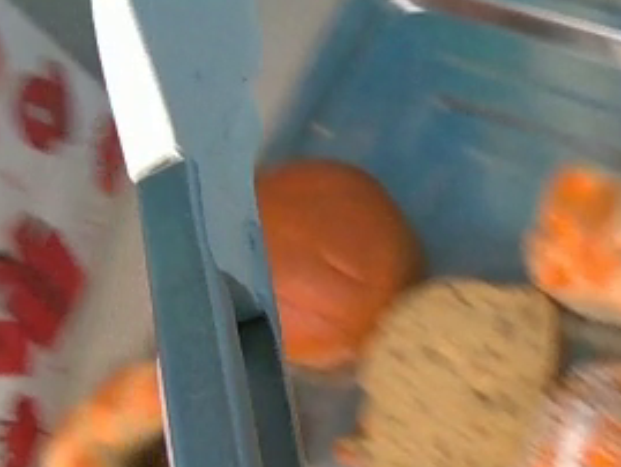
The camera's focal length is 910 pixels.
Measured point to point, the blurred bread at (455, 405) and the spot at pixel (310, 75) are 19.7cm apart.
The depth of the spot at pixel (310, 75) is 47.9cm.
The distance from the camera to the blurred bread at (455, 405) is 36.4cm.
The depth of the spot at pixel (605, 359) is 37.4cm.
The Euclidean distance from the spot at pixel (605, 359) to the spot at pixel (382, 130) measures 16.0cm.
